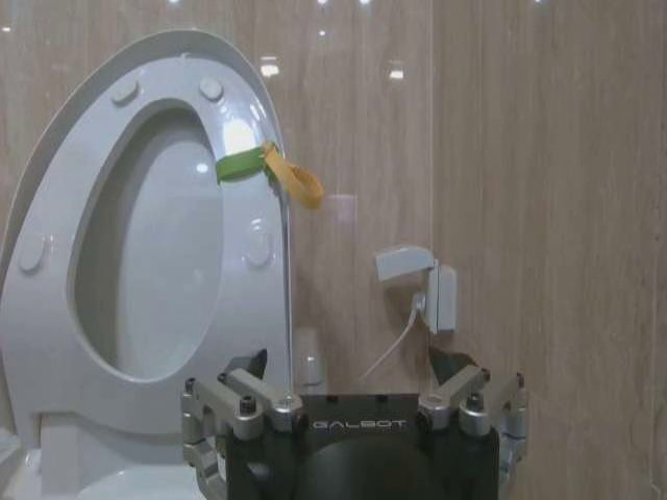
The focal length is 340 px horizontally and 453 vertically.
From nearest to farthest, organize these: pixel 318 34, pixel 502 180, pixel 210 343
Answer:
pixel 210 343 < pixel 502 180 < pixel 318 34

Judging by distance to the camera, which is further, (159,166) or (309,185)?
(159,166)

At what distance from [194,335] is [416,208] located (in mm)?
433

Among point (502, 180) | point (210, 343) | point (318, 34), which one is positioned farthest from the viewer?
point (318, 34)

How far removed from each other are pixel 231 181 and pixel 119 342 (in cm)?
24.0

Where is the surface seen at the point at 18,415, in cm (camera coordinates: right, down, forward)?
(-42.0, 15.9, 44.6)

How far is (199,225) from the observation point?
514 millimetres

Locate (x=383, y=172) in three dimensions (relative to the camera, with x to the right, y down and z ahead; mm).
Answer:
(91, -119, 648)

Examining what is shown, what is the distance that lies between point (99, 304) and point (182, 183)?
0.174 metres

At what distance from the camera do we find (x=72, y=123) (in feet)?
1.560

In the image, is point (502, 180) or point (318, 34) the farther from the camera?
point (318, 34)

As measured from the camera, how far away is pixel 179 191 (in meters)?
0.522

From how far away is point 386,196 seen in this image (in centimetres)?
65.5

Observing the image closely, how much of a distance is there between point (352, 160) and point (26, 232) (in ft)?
1.623

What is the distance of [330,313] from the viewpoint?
673 millimetres

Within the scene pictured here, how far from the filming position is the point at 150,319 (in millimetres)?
495

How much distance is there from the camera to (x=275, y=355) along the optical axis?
43.4 centimetres

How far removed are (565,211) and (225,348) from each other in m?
0.447

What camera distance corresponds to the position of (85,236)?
18.44 inches

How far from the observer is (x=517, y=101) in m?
0.484

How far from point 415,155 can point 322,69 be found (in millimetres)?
213

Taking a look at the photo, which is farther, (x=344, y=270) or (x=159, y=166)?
(x=344, y=270)

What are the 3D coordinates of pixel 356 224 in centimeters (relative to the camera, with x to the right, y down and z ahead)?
(4.2, -4.6, 66.2)
